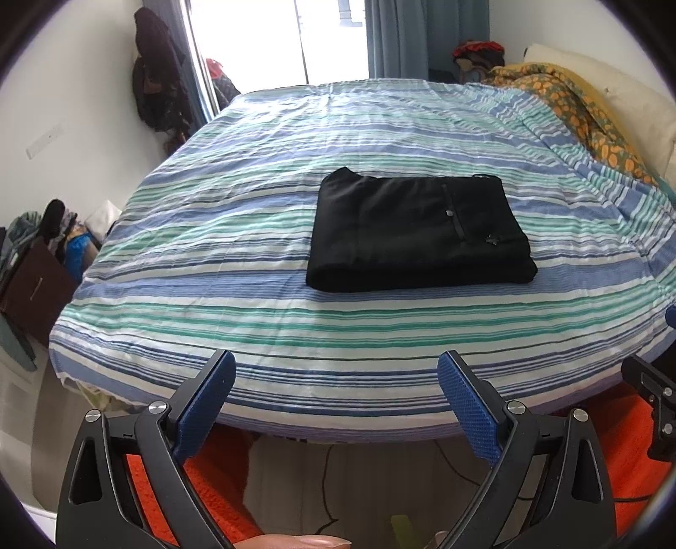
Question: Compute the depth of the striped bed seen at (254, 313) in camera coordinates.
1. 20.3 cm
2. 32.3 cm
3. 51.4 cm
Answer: 2.

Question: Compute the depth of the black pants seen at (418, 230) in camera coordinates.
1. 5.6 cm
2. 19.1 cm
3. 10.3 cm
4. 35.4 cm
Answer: 4.

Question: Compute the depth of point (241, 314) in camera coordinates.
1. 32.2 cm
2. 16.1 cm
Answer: 1.

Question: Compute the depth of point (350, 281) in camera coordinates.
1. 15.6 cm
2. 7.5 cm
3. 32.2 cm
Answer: 3.

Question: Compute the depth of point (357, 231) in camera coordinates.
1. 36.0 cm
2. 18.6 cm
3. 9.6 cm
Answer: 1.

